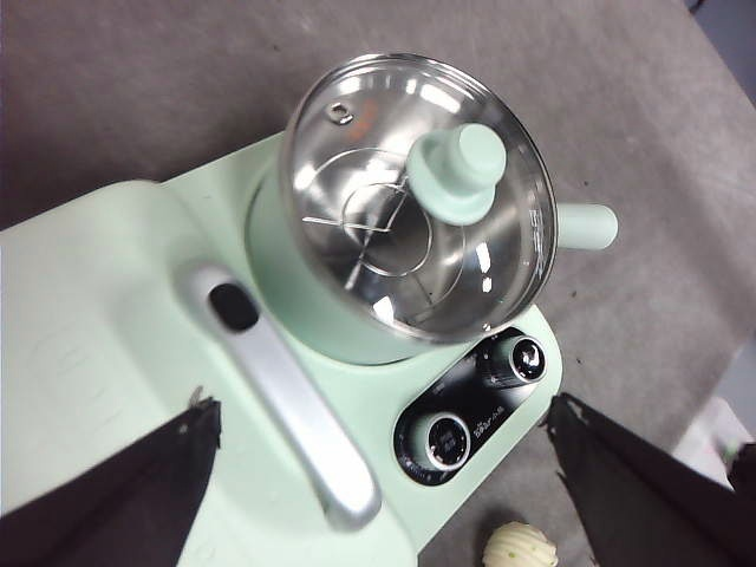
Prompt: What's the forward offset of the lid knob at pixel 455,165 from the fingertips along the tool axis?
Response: 5.5 inches

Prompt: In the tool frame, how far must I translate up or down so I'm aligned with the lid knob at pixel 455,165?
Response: Up: 1.4 inches

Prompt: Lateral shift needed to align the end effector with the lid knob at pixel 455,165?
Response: Right: 1.2 inches

